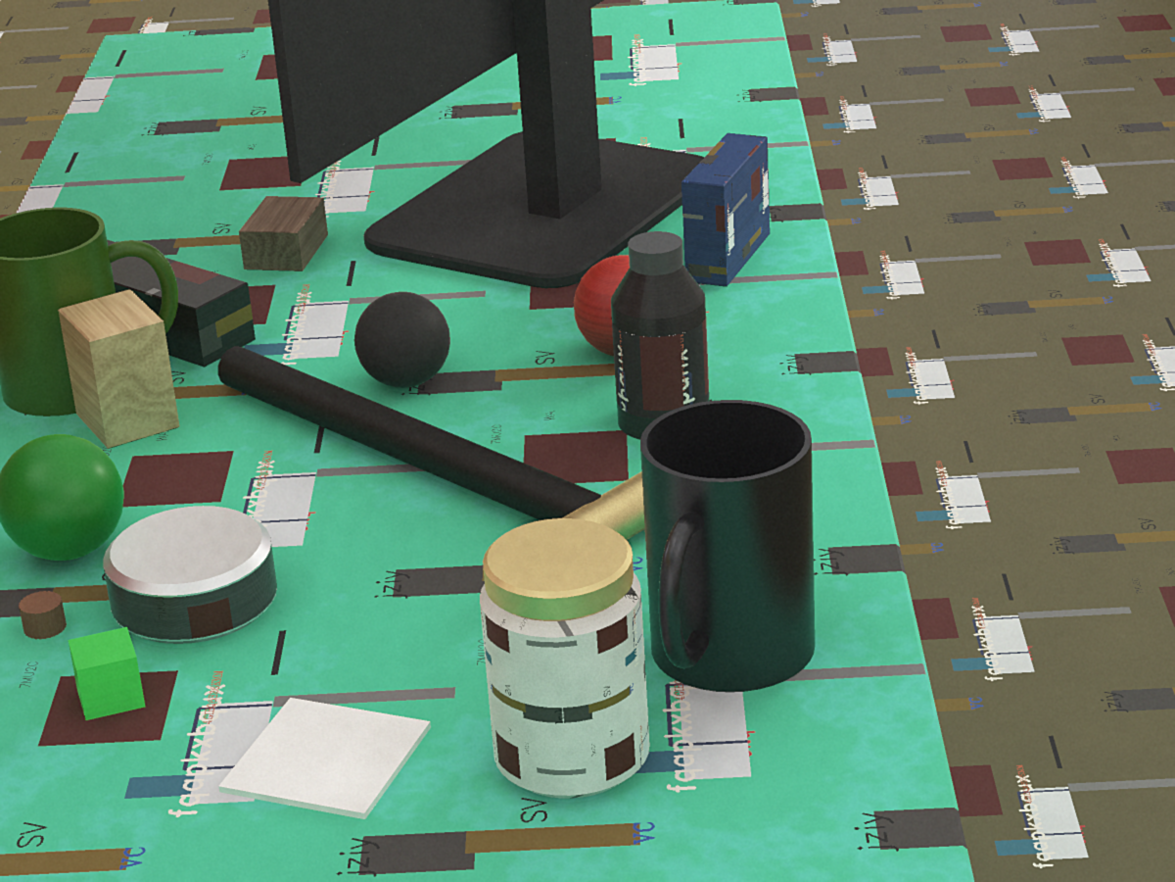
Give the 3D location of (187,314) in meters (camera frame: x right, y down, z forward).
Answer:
(-0.242, -0.077, 1.499)

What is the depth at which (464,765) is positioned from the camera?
1.134 metres

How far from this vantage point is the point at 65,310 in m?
1.429

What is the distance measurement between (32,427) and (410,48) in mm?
323

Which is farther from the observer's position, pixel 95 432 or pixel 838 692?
pixel 95 432

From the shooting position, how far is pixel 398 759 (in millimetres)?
1136

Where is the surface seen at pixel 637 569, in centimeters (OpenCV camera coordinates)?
(2.6, 6.6, 127.5)

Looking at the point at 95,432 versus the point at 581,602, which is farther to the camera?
the point at 95,432

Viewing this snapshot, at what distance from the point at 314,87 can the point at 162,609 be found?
0.359 meters

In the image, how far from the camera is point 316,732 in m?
1.158

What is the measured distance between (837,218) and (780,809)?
215.9 cm

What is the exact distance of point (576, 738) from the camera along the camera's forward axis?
3.560 feet

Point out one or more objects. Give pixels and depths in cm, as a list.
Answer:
- ball (60, 497): 127.7 cm
- block (283, 233): 161.7 cm

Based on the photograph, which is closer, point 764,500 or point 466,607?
point 764,500

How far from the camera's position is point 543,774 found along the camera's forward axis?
1.096m

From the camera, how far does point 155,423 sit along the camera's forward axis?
1434 millimetres

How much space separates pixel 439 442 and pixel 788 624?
10.80 inches

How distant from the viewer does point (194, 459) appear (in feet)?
4.622
